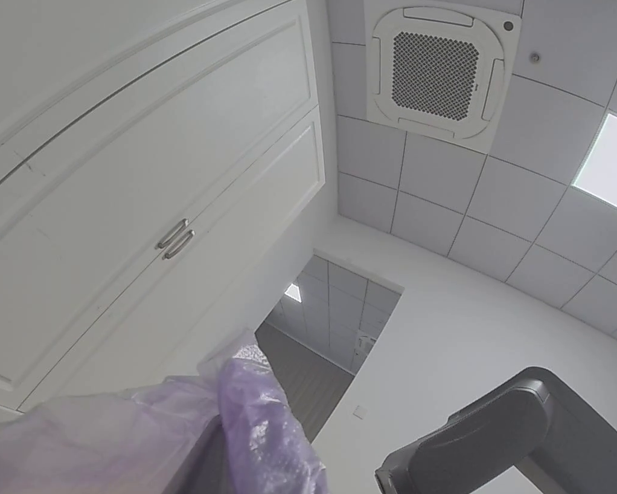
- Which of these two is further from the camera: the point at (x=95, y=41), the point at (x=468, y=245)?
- The point at (x=468, y=245) sits farther back.
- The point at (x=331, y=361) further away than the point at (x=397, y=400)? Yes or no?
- yes
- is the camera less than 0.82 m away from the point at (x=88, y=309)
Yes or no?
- yes
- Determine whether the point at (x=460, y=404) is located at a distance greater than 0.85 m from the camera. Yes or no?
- yes
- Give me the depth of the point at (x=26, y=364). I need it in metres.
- Approximately 0.48 m.
